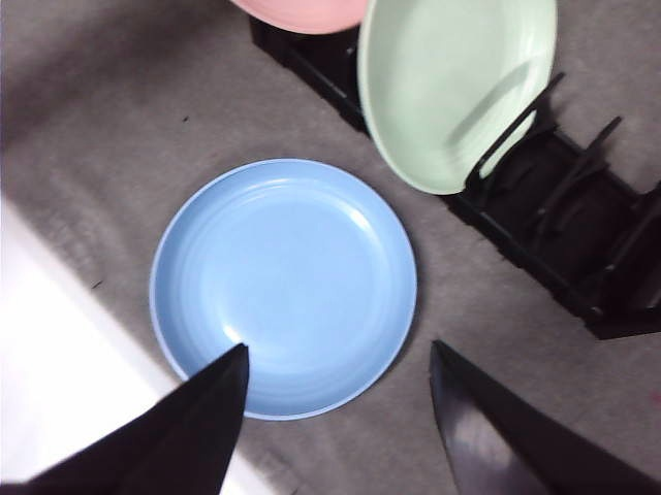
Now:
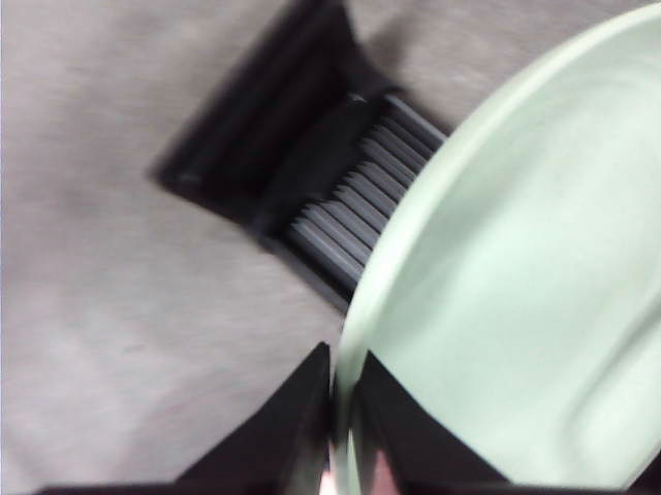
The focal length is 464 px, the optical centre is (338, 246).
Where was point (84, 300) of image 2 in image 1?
[153, 88]
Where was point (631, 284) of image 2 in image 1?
[484, 60]
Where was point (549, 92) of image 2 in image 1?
out of view
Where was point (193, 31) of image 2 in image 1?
out of view
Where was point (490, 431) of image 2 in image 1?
[416, 115]
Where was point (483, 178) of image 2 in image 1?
out of view
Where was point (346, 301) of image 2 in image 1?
[335, 83]
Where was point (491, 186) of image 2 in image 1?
out of view
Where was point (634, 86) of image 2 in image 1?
out of view
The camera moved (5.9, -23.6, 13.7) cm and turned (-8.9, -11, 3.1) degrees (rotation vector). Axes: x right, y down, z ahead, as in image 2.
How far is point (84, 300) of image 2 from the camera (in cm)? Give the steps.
Same point in image 1: (153, 88)
Lens distortion: small
Without the rotation = (153, 88) rotated by (8.9, 11, -3.1) degrees = (232, 23)
Parallax in y = 23 - 300 = -277 px
Pixels from centre = 23 - 246 = -223 px
Depth = (focal length * move down - pixels from centre * move ahead) / parallax = (464 * (-23.6) - (-223) * 13.7) / (-277) = (-10950.4 - (-3055.1)) / (-277) = -7895.3 / (-277) = 28.5 cm
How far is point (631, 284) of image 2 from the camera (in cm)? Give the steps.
Same point in image 1: (484, 60)
Lens distortion: small
Without the rotation = (484, 60) rotated by (8.9, 11, -3.1) degrees = (593, -64)
Parallax in y = -64 - 284 = -348 px
Pixels from centre = -64 - 246 = -310 px
Depth = (focal length * move down - pixels from centre * move ahead) / parallax = (464 * (-23.6) - (-310) * 13.7) / (-348) = (-10950.4 - (-4247)) / (-348) = -6703.4 / (-348) = 19.3 cm
